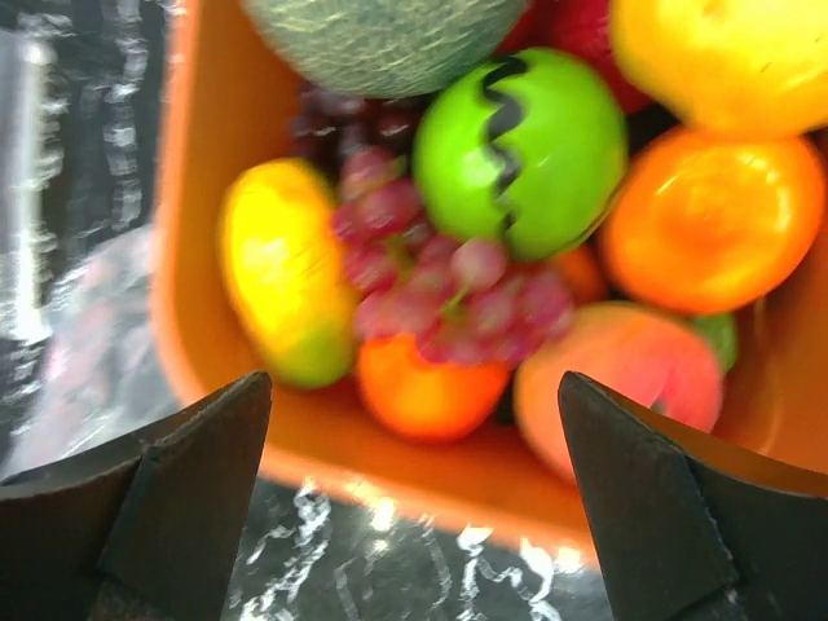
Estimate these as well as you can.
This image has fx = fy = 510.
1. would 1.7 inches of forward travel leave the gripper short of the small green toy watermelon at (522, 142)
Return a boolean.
true
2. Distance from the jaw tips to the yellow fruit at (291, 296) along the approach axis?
2.7 inches
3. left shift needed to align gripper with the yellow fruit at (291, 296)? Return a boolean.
true
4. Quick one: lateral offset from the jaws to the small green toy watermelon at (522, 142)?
1.5 inches to the right
